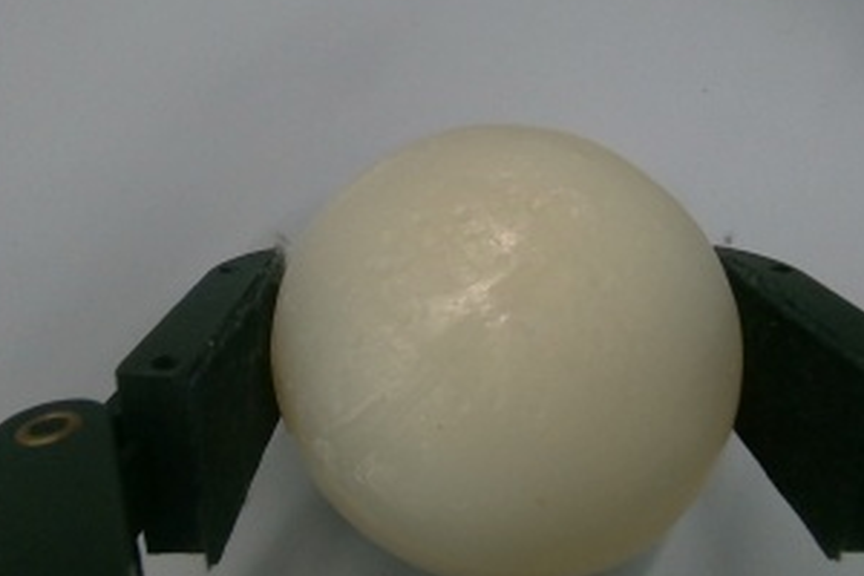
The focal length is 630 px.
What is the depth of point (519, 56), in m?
0.15
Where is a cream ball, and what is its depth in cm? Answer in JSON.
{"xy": [505, 341], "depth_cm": 7.3}
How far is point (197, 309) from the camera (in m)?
0.08
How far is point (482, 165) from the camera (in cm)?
8.5
